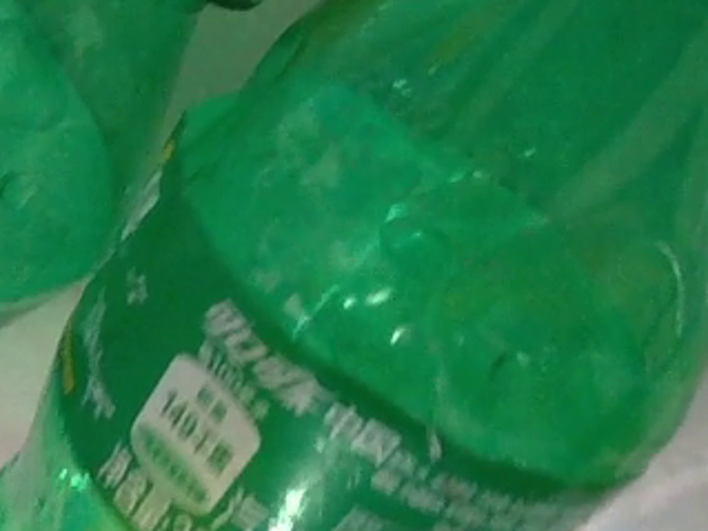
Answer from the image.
- Less than 5 centimetres from the camera: is that where the point at (169, 178) is?
- no
- Give me the range from the camera to the point at (405, 236). Roughly is fine. Write numbers in words.
- seven centimetres
- I'd like the distance from the camera to the point at (509, 65). Roughly is fine. Write numbers in words.
- seven centimetres
- What is the distance between the camera and the point at (480, 245)? Roughly is fine. Write numbers in words.
- seven centimetres
- camera to the point at (393, 434) distance pls
Roughly is fine. Write numbers in words.
- seven centimetres
- Depth to the point at (391, 518), please. Roughly is fine. Write numbers in words.
- eight centimetres
- What's the distance to the point at (436, 114) from the camera position? Roughly is fine. Write numbers in words.
- seven centimetres
